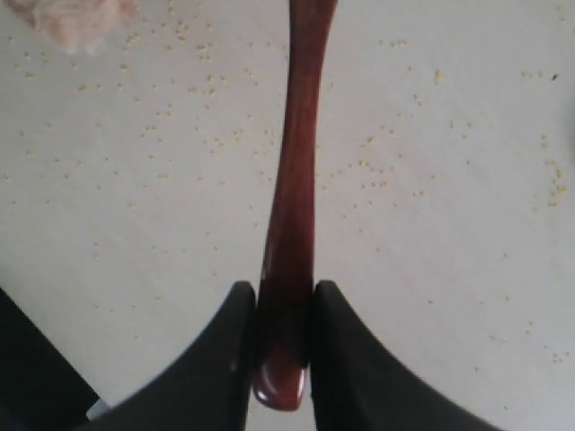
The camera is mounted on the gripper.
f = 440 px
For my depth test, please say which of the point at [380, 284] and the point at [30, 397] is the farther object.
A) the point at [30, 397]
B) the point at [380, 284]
A) the point at [30, 397]
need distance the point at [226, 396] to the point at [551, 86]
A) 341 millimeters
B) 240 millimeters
B) 240 millimeters
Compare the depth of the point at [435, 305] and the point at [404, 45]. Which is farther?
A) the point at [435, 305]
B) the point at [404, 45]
A) the point at [435, 305]
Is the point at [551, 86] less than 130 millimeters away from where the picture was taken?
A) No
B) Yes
A) No
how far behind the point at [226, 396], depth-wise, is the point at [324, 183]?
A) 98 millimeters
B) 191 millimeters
B) 191 millimeters
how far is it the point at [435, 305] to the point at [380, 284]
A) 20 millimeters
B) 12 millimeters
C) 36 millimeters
C) 36 millimeters
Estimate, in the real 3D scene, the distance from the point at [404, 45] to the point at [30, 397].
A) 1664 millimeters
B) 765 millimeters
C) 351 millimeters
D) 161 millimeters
C) 351 millimeters
